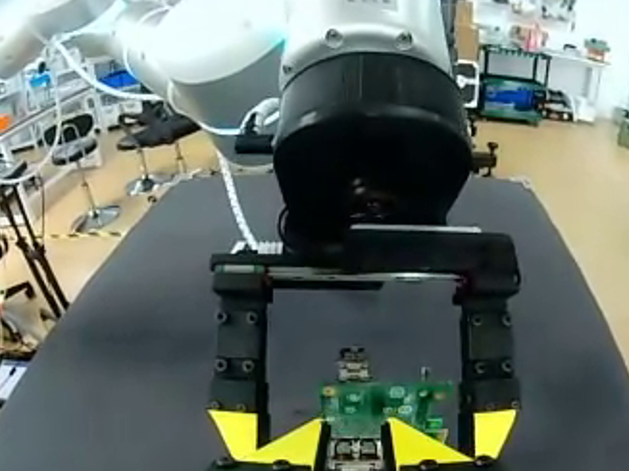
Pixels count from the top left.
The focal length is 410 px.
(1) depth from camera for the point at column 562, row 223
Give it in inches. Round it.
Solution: Approx. 74 in
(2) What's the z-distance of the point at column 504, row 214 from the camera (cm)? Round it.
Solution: Approx. 58 cm
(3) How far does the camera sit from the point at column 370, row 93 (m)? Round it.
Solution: Approx. 0.12 m
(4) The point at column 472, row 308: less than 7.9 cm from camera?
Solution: No
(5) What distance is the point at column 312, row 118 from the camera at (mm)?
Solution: Approx. 119 mm
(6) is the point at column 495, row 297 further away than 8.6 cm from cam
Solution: Yes
